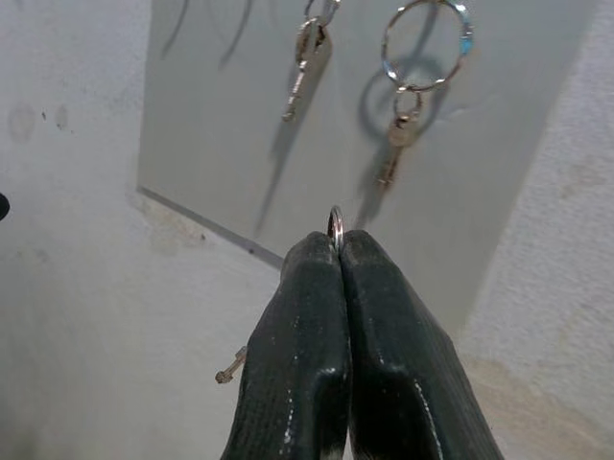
Q1. Quick one: depth of the surface at (438,77)? Write numbers in words.
A1. nineteen centimetres

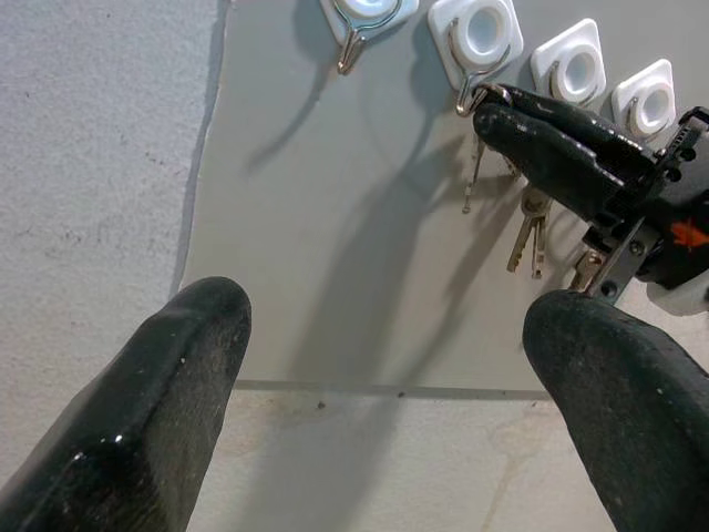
Q2. Quick one: depth of the thin key at (471,176)? Write numbers in words.
A2. twenty-five centimetres

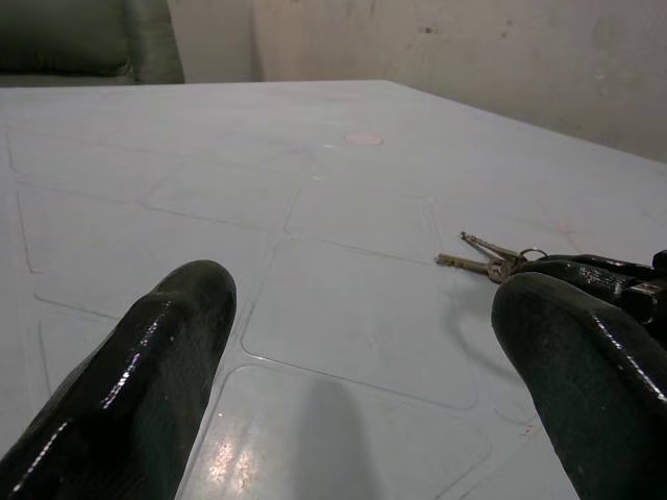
Q3. Quick one: depth of the surface at (538,374)? Write numbers in words.
A3. nine centimetres

